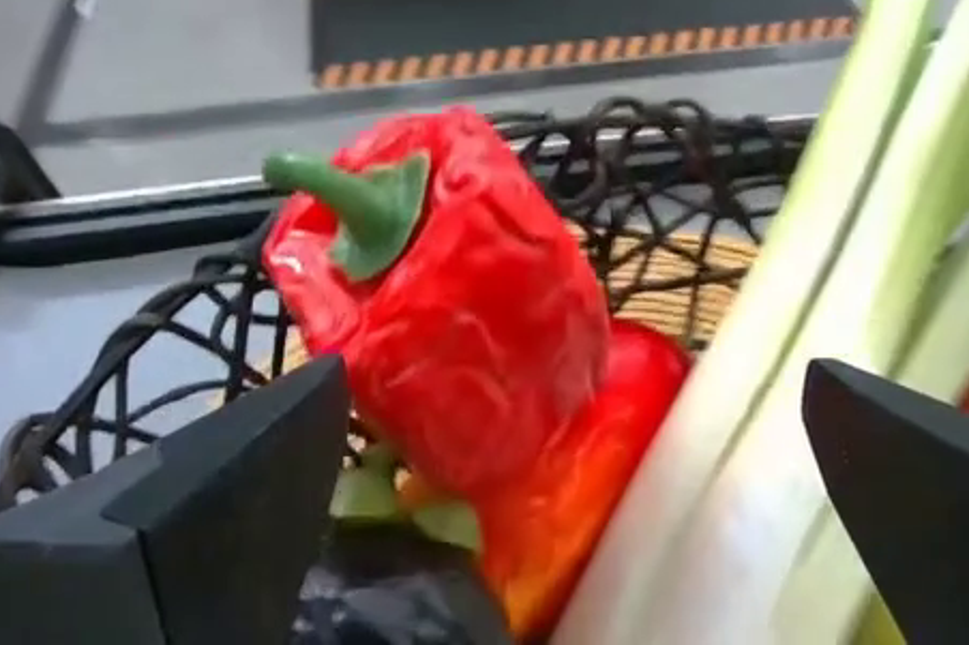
The leek at 832,303 is positioned to the gripper's right.
Looking down the gripper's axis, the fingertips are behind the leek at 832,303 by 2.1 inches.
